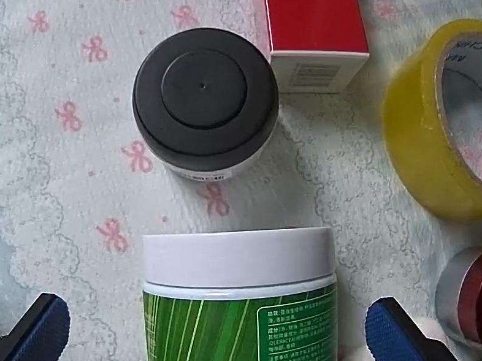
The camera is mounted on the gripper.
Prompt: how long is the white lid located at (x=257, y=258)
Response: 6 centimeters, roughly.

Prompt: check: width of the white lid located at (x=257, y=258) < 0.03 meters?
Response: Yes.

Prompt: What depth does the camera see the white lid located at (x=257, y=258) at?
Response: 10 centimeters or so.

